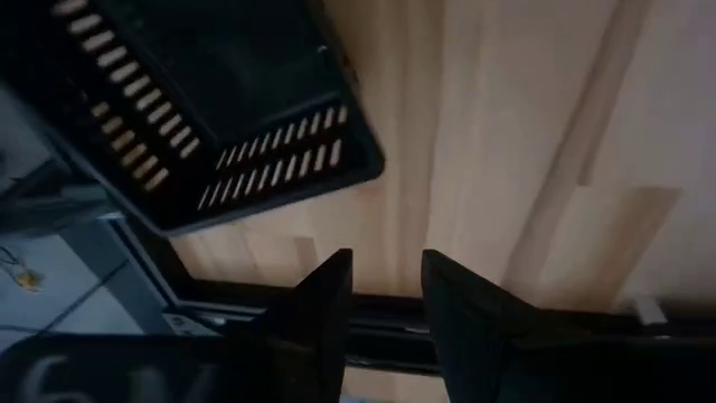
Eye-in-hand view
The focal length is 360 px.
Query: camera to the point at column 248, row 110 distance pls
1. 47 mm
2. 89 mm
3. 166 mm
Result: 3
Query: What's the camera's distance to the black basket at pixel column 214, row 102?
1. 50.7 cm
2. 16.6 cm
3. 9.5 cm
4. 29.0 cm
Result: 2
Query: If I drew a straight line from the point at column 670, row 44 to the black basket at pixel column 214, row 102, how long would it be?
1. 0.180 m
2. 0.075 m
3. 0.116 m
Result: 1
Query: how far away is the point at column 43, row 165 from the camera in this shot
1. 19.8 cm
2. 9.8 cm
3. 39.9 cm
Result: 1
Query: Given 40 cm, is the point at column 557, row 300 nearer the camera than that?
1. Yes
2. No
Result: 1
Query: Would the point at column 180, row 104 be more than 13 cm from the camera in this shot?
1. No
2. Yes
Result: 2
